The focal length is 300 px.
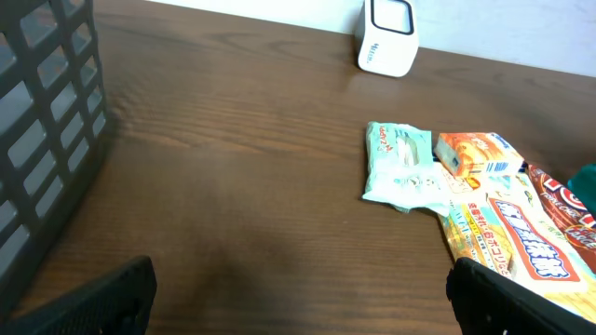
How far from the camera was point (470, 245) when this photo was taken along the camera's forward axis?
26.2 centimetres

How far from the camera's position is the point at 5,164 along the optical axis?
0.147 m

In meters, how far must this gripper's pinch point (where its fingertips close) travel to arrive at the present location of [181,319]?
0.145

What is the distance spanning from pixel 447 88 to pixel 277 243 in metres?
0.429

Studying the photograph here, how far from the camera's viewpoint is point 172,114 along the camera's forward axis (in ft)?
1.073

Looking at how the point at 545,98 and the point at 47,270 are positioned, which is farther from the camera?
the point at 545,98

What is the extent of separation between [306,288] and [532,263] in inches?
7.22

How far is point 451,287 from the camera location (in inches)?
3.76

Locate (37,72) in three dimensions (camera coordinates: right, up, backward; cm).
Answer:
(-14.0, 5.2, -16.0)

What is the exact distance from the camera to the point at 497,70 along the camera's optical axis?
0.629 metres

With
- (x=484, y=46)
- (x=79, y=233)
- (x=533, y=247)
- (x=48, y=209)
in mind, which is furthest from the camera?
(x=484, y=46)

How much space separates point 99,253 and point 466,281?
0.233 metres

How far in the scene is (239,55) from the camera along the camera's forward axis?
0.443m

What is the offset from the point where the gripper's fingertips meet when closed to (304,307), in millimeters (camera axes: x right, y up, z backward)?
(5, -68, -126)

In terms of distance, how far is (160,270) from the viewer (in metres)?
0.216

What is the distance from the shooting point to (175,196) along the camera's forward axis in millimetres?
260

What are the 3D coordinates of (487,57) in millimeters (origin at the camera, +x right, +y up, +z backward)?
(410, 243, -654)

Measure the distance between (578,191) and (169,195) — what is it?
1.462ft

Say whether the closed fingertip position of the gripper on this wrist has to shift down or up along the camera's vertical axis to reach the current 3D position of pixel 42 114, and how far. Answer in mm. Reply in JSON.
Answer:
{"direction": "up", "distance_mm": 64}

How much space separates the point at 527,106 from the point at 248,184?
54.1 cm

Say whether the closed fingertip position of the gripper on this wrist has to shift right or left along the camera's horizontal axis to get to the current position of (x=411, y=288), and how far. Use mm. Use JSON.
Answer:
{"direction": "right", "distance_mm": 94}

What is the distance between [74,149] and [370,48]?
402mm

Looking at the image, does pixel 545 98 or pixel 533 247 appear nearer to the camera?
pixel 533 247

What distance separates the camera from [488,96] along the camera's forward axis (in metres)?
0.532

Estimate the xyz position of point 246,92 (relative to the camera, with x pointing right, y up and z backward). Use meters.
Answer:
(-0.067, 0.096, -0.383)

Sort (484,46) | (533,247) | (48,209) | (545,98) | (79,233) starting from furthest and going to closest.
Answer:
(484,46)
(545,98)
(533,247)
(79,233)
(48,209)

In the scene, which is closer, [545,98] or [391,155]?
[391,155]
